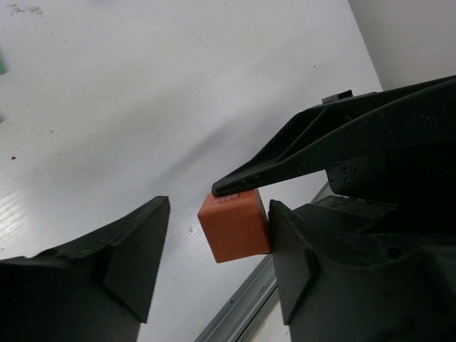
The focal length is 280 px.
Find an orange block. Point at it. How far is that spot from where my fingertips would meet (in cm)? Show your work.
Where the fingertips would meet: pixel (216, 205), depth ~ 14.9 cm
Orange block: pixel (233, 221), depth ~ 13.7 cm
Ahead = object depth - fingertip depth = 13.7 - 14.9 = -1.2 cm
Right of the fingertips ~ 0.9 cm
Down from the fingertips ~ 0.7 cm
Straight-line distance = sqrt(ahead**2 + right**2 + down**2) = sqrt((-1.2)**2 + 0.9**2 + 0.7**2) = 1.7 cm
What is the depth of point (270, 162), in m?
0.15
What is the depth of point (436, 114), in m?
0.10
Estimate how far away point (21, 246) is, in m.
0.24
